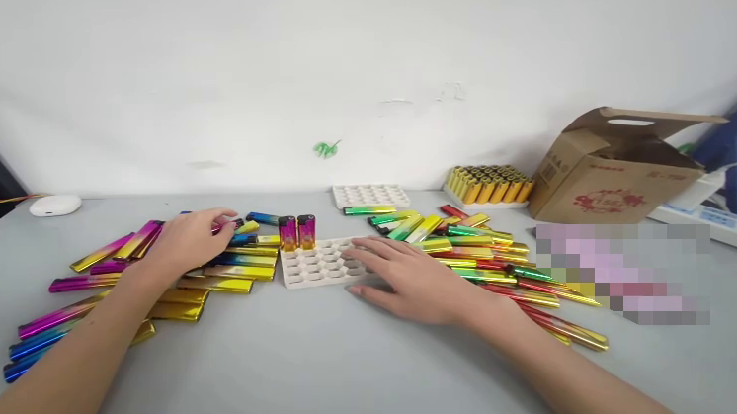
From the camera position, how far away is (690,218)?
56.2 centimetres

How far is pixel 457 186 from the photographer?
0.550 m

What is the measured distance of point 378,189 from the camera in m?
0.552

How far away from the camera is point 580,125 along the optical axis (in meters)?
0.477

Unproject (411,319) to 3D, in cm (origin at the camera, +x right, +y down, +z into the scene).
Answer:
(3.6, 13.6, 32.5)

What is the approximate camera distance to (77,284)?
31.7 cm

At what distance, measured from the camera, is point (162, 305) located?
317 millimetres

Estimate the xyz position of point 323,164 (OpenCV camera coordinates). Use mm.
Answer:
(-76, -94, 510)

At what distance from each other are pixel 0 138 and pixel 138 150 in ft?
0.629

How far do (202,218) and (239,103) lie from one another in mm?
217

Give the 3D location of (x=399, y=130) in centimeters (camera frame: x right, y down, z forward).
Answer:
(4.5, -16.0, 48.6)

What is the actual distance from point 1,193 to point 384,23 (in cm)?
66.6

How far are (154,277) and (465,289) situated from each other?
0.937ft

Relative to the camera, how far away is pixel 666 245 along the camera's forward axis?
0.569m

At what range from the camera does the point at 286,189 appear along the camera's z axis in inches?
21.09

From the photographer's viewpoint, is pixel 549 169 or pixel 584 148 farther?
pixel 549 169

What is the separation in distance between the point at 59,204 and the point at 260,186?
0.983 ft

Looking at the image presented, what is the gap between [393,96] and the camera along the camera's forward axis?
0.437m

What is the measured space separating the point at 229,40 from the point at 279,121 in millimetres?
150
